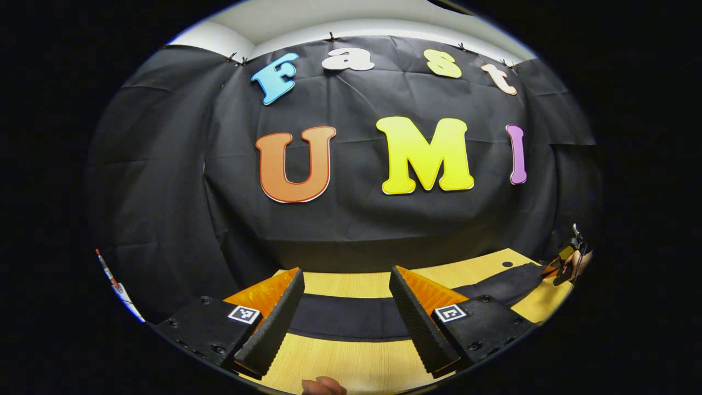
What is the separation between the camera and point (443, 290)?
9.3 cm

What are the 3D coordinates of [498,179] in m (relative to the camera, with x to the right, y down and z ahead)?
(0.284, -0.045, 0.248)

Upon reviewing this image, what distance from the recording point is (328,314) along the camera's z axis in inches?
11.44

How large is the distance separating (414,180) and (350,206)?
0.385 feet

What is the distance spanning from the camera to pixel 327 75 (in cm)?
24.6

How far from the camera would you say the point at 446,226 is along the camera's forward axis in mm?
288

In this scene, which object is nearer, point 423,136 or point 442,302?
point 442,302

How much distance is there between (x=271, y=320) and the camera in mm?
67

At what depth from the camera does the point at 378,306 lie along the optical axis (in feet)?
1.012

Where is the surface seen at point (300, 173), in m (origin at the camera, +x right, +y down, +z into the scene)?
(-0.088, -0.053, 0.296)

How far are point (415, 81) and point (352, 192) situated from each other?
266mm

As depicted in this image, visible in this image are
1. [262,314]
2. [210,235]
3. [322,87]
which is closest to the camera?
[262,314]

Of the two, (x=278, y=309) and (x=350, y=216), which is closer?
(x=278, y=309)

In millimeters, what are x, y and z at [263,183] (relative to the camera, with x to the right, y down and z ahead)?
(-164, -36, 302)

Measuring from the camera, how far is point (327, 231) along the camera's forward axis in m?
0.308

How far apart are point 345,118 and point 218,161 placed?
285 mm

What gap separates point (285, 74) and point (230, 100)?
0.468 feet

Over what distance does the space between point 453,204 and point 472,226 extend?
0.261ft

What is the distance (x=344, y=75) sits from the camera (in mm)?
243

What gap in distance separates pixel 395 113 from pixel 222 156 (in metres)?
0.351

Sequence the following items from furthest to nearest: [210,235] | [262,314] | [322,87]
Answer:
[210,235], [322,87], [262,314]

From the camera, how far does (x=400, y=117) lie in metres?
0.253
